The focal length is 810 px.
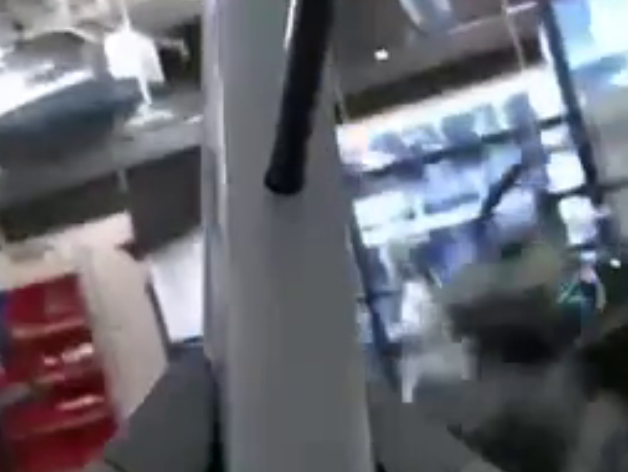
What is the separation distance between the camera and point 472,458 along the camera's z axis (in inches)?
3.05

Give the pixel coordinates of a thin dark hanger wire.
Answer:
[314,6]

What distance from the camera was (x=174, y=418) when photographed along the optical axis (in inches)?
3.21

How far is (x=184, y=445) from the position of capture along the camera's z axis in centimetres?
7.5

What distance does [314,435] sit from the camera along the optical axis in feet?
0.237

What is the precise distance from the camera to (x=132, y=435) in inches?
3.01

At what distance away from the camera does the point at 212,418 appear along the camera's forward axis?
83 mm
